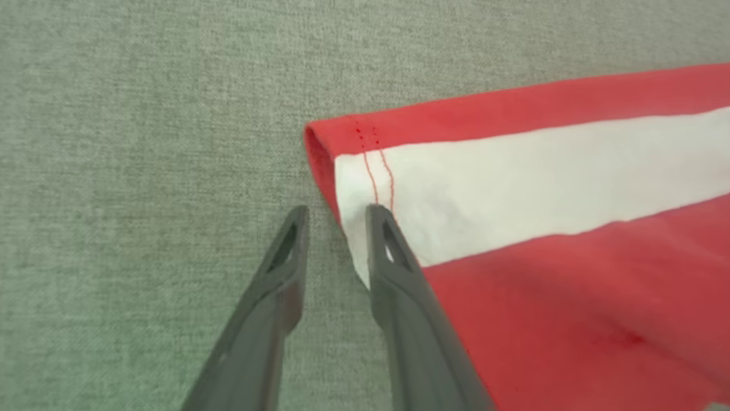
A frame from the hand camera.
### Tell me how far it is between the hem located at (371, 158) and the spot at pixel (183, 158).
5.7 cm

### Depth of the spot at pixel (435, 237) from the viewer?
12.1 cm

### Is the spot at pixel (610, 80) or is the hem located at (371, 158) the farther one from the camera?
The spot at pixel (610, 80)

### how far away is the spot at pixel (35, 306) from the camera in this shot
8.9 cm

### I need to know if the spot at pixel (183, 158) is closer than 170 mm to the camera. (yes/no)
Yes

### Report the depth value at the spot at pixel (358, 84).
13.0 cm

